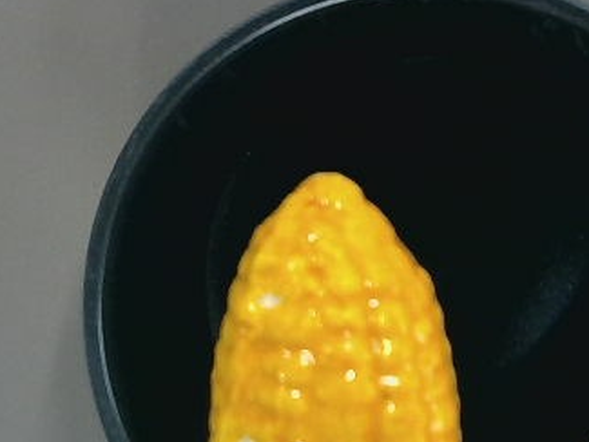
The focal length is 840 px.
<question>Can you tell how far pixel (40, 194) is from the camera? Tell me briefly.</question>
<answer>Maybe 31.8 cm.</answer>
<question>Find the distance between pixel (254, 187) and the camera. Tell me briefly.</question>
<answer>Estimated at 29.7 cm.</answer>
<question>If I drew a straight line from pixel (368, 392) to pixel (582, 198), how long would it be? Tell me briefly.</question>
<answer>Roughly 16.0 cm in a straight line.</answer>
